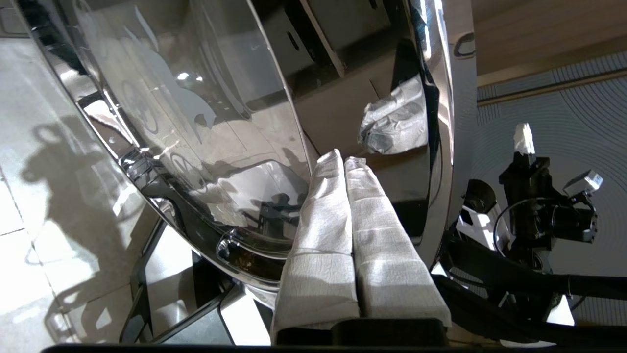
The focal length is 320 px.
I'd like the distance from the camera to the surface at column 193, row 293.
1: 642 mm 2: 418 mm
1
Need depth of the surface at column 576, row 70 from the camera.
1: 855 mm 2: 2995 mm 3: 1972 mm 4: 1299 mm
1
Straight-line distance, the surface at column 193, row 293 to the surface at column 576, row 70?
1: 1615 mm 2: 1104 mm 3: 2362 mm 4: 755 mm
2
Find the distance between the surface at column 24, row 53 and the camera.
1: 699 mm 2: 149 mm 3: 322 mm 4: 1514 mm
1
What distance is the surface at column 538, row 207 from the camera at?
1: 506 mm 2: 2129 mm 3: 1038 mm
1
